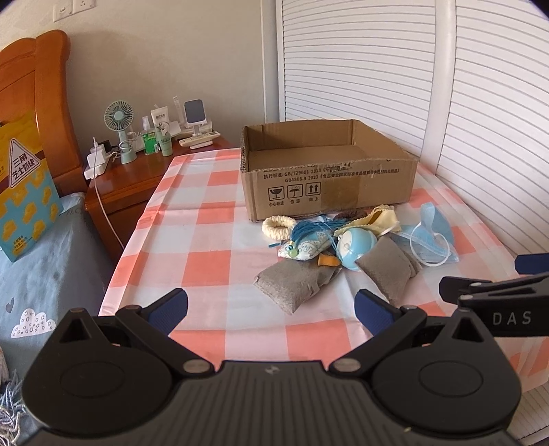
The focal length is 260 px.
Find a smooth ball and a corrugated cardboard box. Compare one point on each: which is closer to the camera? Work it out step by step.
Smooth ball: pixel (353, 245), depth ≈ 24.9 cm
Corrugated cardboard box: pixel (326, 185), depth ≈ 32.9 cm
Depths: 24.9 < 32.9
Answer: smooth ball
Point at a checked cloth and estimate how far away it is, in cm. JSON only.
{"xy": [205, 261], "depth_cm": 30.3}
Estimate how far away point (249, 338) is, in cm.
22.0
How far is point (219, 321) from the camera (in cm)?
23.6
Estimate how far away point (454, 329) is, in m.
0.066
